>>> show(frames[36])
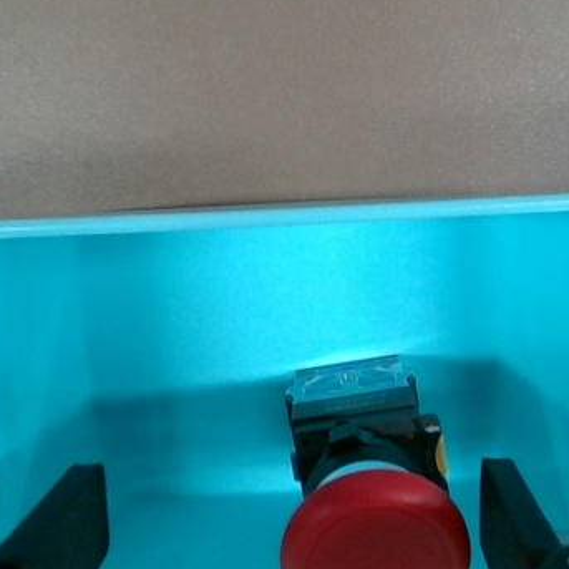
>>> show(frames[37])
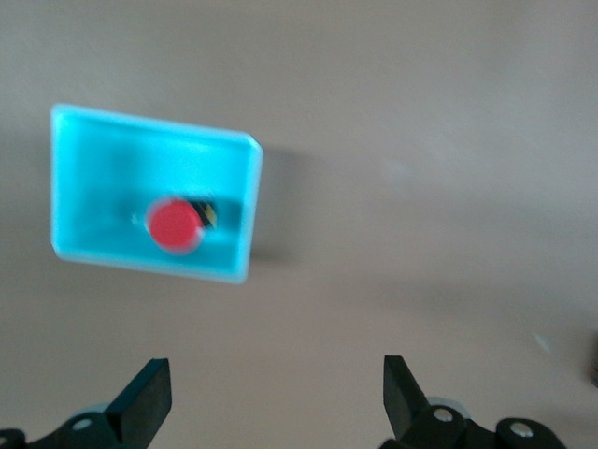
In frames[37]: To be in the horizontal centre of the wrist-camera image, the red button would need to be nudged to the right.
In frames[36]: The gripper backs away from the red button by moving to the left.
